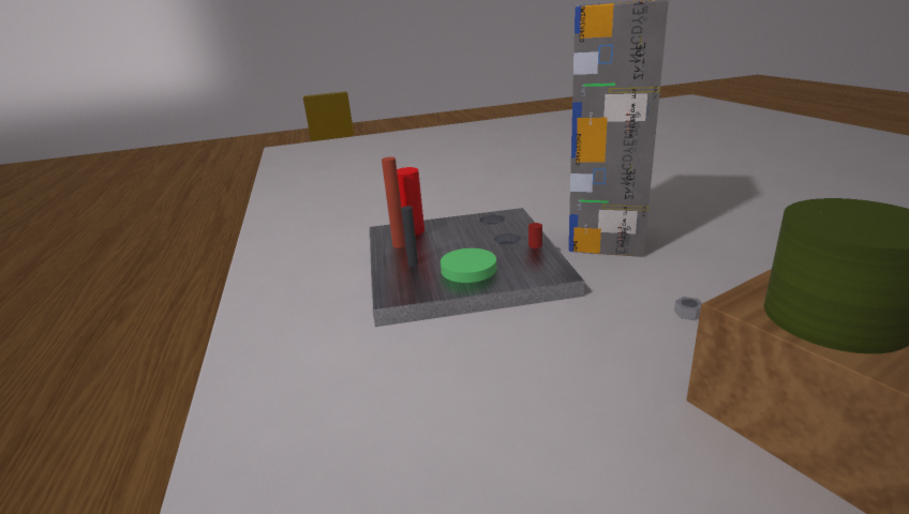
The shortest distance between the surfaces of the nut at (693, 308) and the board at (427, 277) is 0.051m.
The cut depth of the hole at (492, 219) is 0.007m.
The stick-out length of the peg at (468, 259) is 0.007m.
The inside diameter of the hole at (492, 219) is 0.020m.
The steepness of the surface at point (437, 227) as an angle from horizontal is 0 deg.
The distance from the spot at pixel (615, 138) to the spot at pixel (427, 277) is 0.148m.
